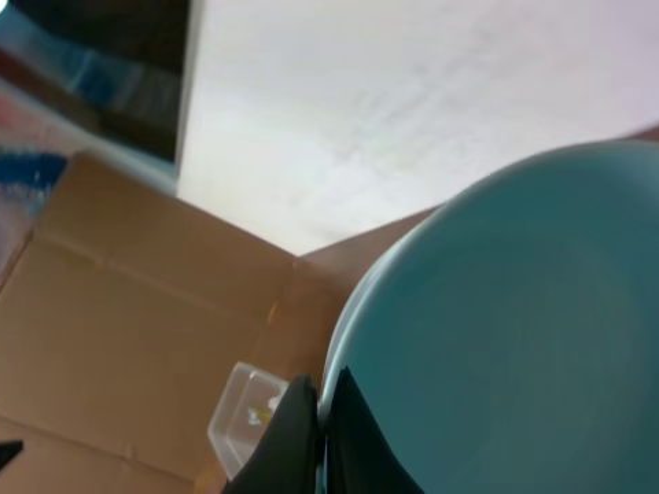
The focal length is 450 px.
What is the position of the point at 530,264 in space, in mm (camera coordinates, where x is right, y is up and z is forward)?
(56, -5, 128)

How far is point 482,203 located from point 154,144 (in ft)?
3.254

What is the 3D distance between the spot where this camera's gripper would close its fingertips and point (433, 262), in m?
0.051

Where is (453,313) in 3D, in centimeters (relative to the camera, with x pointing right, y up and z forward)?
(3.5, -1.9, 12.7)

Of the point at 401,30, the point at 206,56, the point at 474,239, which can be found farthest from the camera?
the point at 206,56

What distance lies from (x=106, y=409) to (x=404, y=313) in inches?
42.70

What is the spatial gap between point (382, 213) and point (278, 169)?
0.178 meters

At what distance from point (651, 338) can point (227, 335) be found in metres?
1.071

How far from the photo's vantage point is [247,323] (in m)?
1.146

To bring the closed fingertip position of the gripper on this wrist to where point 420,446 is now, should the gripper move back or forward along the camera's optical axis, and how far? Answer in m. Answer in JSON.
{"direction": "forward", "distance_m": 0.031}

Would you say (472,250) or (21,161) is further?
(21,161)

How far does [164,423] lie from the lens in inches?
40.87

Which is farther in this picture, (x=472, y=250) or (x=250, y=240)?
(x=250, y=240)

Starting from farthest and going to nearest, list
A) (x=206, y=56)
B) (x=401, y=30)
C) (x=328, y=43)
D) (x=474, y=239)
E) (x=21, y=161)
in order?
(x=21, y=161) → (x=206, y=56) → (x=328, y=43) → (x=401, y=30) → (x=474, y=239)

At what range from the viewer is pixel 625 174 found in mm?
112

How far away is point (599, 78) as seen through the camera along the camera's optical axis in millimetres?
327

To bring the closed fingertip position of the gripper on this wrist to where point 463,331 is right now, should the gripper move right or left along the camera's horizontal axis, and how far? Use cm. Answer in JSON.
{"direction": "right", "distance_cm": 4.2}

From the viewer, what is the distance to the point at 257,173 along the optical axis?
2.484ft

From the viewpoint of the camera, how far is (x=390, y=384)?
0.122 m

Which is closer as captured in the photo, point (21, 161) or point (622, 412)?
point (622, 412)

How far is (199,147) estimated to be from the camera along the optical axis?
0.752 m

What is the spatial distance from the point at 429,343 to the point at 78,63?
0.857 meters

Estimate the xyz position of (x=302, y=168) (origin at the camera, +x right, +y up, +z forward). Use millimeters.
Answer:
(-40, 118, 665)

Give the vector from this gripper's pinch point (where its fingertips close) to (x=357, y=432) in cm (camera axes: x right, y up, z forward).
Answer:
(0.9, 0.7, -2.8)

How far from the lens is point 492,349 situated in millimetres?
130

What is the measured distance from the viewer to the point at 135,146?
1.059 meters

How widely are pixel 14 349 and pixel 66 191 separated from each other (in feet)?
1.228
